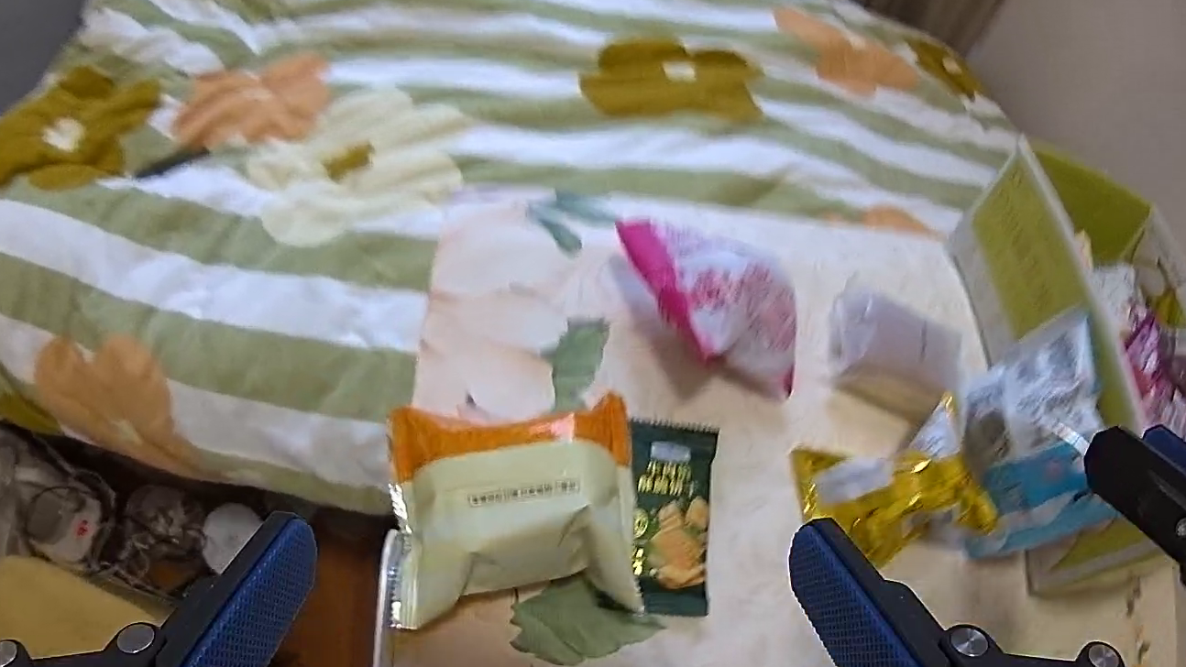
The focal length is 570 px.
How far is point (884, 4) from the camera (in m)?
1.206
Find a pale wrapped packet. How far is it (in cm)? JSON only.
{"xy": [891, 344], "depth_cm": 33.0}
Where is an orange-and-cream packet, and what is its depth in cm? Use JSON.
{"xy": [510, 514], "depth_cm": 24.0}
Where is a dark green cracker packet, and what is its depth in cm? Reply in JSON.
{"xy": [671, 523], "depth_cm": 29.3}
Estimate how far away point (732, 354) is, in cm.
32.3
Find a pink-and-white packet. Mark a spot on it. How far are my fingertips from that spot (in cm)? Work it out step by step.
Where the fingertips would meet: at (554, 508), depth: about 13.1 cm
Pink-and-white packet: at (718, 298), depth: about 29.7 cm
Forward = object depth - fingertip depth = 29.7 - 13.1 = 16.6 cm
Right of the fingertips: about 8.8 cm
Down from the fingertips: about -6.9 cm
Total distance = sqrt(forward^2 + right^2 + down^2) = sqrt(16.6^2 + 8.8^2 + (-6.9)^2) = 20.0 cm
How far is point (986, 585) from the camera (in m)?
0.286
